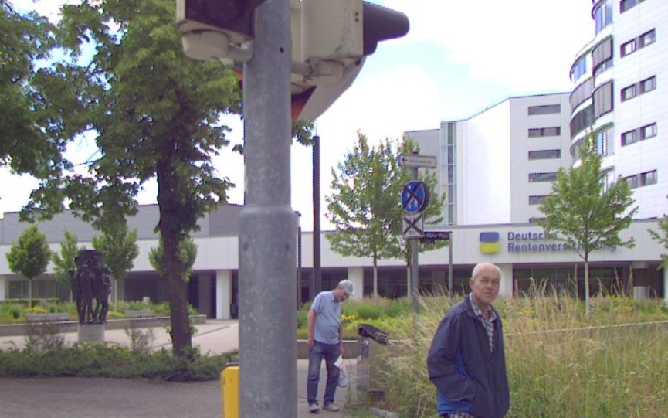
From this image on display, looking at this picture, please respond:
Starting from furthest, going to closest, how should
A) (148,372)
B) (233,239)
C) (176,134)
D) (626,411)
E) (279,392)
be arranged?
1. (233,239)
2. (176,134)
3. (148,372)
4. (279,392)
5. (626,411)

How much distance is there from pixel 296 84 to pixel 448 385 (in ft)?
8.38

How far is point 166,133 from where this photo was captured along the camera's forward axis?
14.5m

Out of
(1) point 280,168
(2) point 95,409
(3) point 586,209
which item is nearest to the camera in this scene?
(1) point 280,168

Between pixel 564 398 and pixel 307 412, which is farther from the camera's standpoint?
pixel 307 412

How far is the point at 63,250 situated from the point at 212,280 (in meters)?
17.7

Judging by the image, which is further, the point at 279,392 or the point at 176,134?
the point at 176,134

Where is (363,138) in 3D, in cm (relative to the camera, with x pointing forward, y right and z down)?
(2791, 93, -234)

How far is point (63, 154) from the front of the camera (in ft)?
54.8

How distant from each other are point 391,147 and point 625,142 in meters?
39.8

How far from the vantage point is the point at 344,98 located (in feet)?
10.0

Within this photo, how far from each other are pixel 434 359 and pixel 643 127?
60145 mm

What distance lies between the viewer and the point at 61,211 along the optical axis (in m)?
17.1

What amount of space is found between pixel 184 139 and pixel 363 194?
502 inches

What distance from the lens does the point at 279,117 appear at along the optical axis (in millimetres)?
2553

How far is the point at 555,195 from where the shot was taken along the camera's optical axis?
2963cm

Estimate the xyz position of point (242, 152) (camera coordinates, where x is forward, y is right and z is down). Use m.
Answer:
(15.11, -1.83, -1.05)

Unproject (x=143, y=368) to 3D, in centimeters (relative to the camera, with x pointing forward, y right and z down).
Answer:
(1330, -344, 273)

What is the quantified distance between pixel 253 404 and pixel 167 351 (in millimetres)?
6447

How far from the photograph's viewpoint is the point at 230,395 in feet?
36.7

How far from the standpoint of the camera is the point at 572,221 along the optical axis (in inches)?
1119

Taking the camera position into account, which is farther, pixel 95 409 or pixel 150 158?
pixel 150 158

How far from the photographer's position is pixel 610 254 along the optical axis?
49.4 meters
